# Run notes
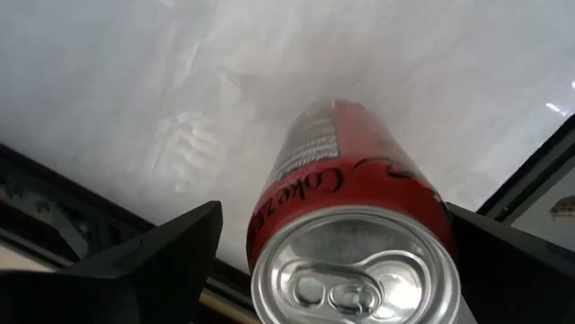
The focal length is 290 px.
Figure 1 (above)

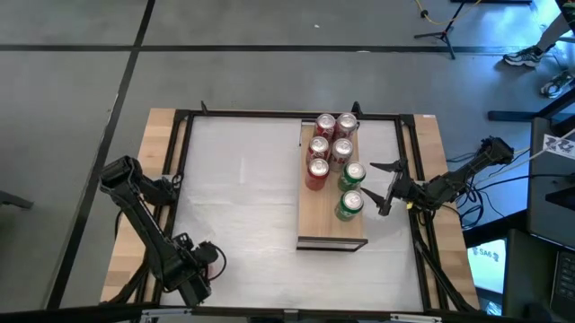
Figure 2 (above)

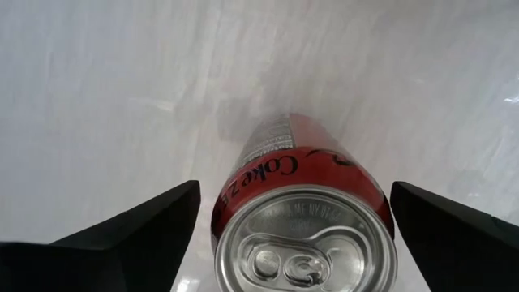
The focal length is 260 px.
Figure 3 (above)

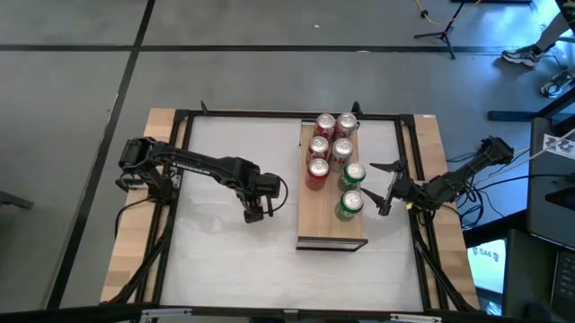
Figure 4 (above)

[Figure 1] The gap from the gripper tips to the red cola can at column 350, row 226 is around 4 cm.
